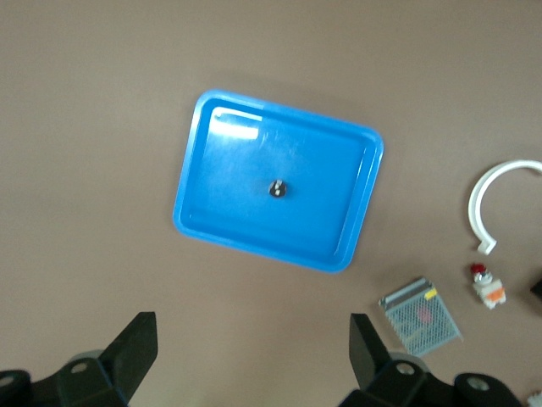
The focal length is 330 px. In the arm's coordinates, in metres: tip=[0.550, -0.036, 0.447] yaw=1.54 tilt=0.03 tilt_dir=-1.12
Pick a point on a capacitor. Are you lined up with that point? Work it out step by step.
Capacitor: pixel (277, 189)
Going straight down, the gripper lands at: (275, 215)
Gap right in the picture ≈ 0.004 m
Gap up in the picture ≈ 0.051 m
Picture right, in the arm's axes = (cos(yaw), sin(yaw)) = (cos(1.54), sin(1.54)) = (0.031, 1.000)
Picture up, in the arm's axes = (-sin(yaw), cos(yaw)) = (-1.000, 0.031)
Move = gap right × picture right + gap up × picture up = 0.004 × (0.031, 1.000) + 0.051 × (-1.000, 0.031) = (-0.051, 0.006) m
Goal = tip + move = (0.550, -0.036) + (-0.051, 0.006) = (0.499, -0.030) m
Length of the move = √((-0.051)² + 0.006²) = 0.051 m
Lined up (within 0.02 m)? 0.051 ≥ 0.02, so no
